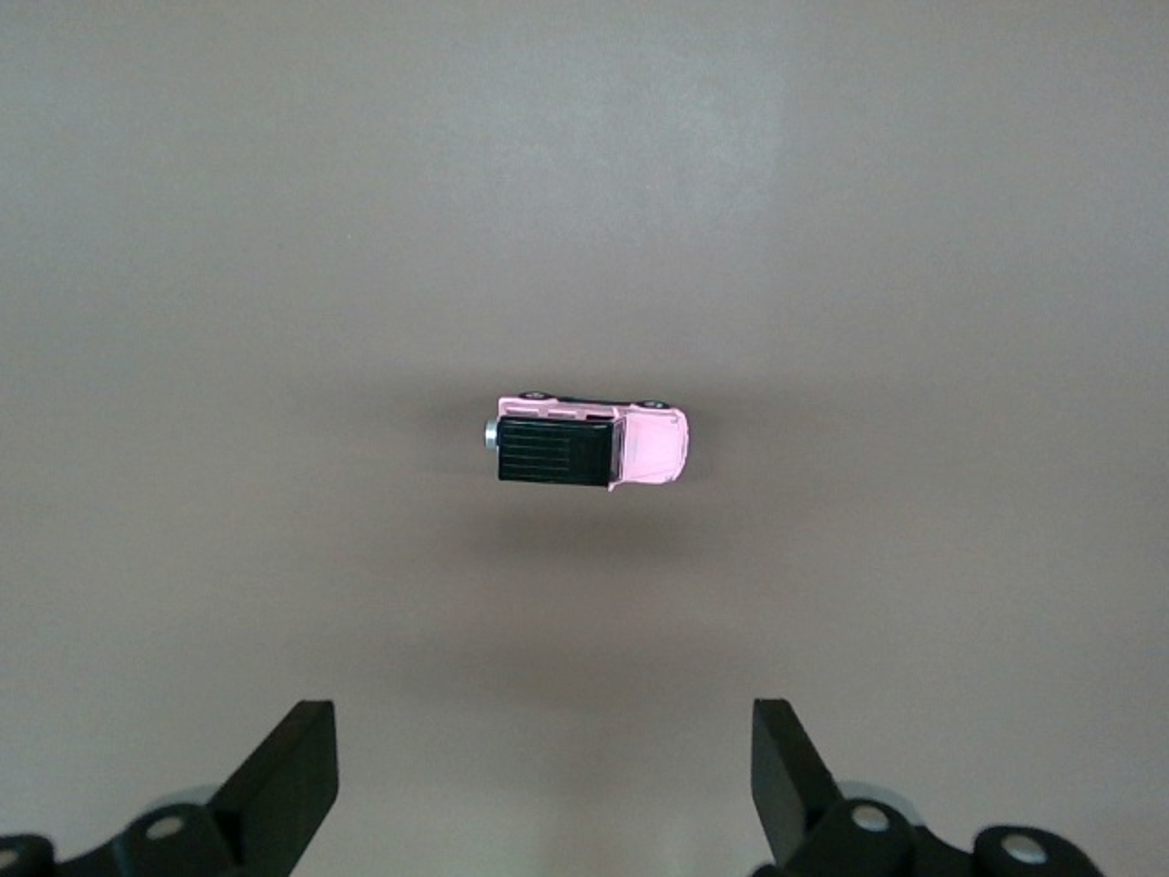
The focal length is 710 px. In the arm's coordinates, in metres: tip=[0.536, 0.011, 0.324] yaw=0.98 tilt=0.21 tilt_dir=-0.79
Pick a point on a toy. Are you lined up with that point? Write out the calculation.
Toy: at (550, 439)
Spot straight below the gripper: (590, 422)
Offset right in the picture ~ -0.024 m
Offset up in the picture ~ -0.009 m
Picture right, in the arm's axes = (cos(yaw), sin(yaw)) = (cos(0.98), sin(0.98)) = (0.557, 0.830)
Picture up, in the arm's axes = (-sin(yaw), cos(yaw)) = (-0.830, 0.557)
Move = offset right * picture right + offset up * picture up = -0.024 * (0.557, 0.830) + (-0.009) * (-0.830, 0.557) = (-0.006, -0.025) m
Goal = tip + move = (0.536, 0.011) + (-0.006, -0.025) = (0.530, -0.014) m
Distance to move = sqrt((-0.006)**2 + (-0.025)**2) = 0.026 m
Lined up (within 0.02 m)? 0.026 >= 0.02, so no
